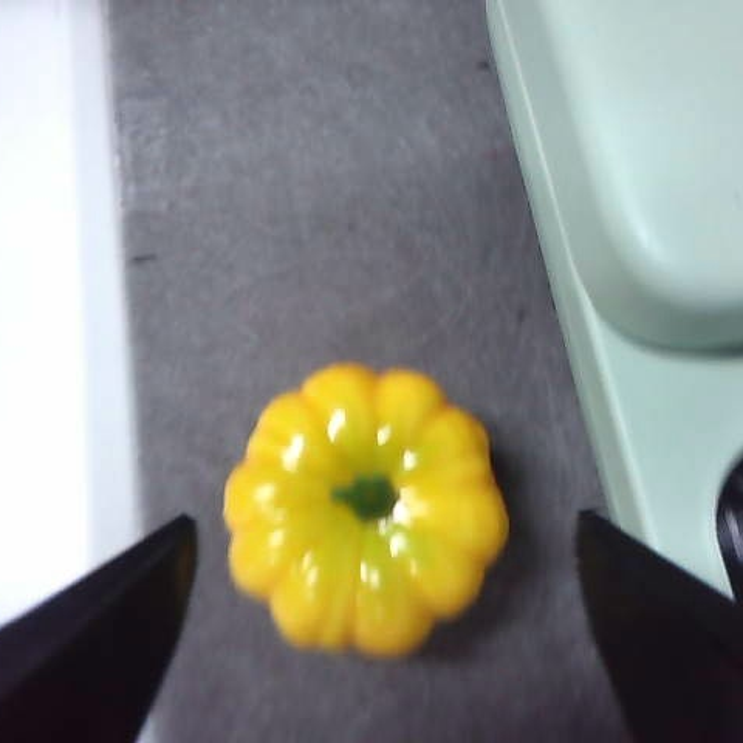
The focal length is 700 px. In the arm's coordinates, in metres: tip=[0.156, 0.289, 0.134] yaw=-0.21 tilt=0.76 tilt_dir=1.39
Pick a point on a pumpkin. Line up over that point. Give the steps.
Pumpkin: at (366, 502)
Where the gripper would land: (392, 573)
Offset right in the picture ≈ -0.007 m
Offset up in the picture ≈ 0.019 m
Picture right, in the arm's axes = (cos(yaw), sin(yaw)) = (cos(-0.21), sin(-0.21)) = (0.978, -0.208)
Picture up, in the arm's axes = (-sin(yaw), cos(yaw)) = (0.208, 0.978)
Move = offset right × picture right + offset up × picture up = -0.007 × (0.978, -0.208) + 0.019 × (0.208, 0.978) = (-0.003, 0.020) m
New position = tip + move = (0.156, 0.289) + (-0.003, 0.020) = (0.153, 0.309) m
Length of the move = √((-0.003)² + 0.020²) = 0.02022 m
Lined up to begin with (within 0.02 m)? 0.02022 ≥ 0.02, so no
